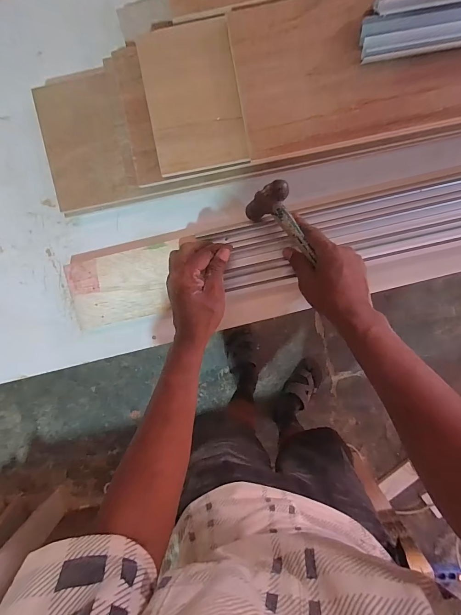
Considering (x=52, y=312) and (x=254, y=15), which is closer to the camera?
(x=254, y=15)

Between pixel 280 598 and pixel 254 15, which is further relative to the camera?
pixel 254 15

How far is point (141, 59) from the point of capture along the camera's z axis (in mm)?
391

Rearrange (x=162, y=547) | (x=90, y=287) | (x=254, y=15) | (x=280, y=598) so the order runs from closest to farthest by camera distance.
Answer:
(x=280, y=598) → (x=162, y=547) → (x=254, y=15) → (x=90, y=287)

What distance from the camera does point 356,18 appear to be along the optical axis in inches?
14.52

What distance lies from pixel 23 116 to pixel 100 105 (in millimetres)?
144

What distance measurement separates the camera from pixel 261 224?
467 mm

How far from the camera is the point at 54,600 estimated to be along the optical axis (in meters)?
0.248

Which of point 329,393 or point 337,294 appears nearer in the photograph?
point 337,294

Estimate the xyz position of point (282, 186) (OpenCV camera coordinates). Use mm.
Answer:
(61, -141, 369)

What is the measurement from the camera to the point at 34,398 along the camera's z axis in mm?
1343

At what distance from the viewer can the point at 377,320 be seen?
1.195 feet

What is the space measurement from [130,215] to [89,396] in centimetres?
110.2

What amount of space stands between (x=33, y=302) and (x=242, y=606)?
0.482 metres

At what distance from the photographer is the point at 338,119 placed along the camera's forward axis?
0.383 m

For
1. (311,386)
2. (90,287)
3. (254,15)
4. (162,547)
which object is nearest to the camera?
(162,547)

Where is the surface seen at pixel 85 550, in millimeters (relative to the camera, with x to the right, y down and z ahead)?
(-132, 221, 288)

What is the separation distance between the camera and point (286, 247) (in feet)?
1.488

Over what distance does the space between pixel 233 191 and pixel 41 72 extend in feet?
1.112

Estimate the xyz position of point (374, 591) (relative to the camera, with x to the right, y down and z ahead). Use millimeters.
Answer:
(118, 231, 257)

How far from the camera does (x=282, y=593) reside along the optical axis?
0.269m

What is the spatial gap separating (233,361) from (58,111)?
0.945 m

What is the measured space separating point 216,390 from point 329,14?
45.71 inches
